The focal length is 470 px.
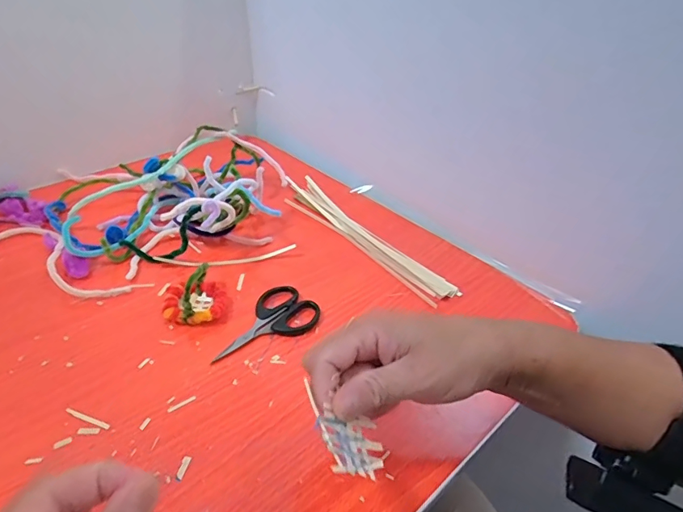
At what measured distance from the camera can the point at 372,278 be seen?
524 mm

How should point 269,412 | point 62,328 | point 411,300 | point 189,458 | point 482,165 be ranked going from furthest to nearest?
point 482,165 > point 411,300 > point 62,328 > point 269,412 > point 189,458

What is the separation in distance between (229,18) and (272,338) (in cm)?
53.4

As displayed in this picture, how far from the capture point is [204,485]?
315 mm

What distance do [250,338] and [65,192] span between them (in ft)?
1.13

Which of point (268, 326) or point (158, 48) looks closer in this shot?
point (268, 326)

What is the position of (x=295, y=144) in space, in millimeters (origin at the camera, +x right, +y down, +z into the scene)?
(-81, -193, 808)

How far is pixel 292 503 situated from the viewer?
315 millimetres

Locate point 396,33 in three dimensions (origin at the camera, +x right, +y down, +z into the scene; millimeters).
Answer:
(63, -259, 553)

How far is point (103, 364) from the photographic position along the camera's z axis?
384 millimetres

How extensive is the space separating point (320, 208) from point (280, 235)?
6.8 centimetres

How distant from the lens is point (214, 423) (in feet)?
1.16

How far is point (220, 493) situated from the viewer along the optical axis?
0.31 meters

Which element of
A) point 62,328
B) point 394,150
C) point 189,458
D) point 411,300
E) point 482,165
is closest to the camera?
point 189,458

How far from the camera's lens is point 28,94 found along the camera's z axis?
0.58 m

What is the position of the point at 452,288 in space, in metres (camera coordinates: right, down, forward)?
(0.116, 0.035, 0.509)

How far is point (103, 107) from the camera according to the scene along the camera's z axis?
25.39 inches

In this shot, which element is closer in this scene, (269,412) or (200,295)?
(269,412)

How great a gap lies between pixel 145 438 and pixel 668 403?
1.136ft

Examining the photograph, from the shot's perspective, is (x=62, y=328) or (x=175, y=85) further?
(x=175, y=85)

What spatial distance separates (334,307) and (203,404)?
0.17 m

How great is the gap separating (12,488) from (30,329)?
6.27 inches

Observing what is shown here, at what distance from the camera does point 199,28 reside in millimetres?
676
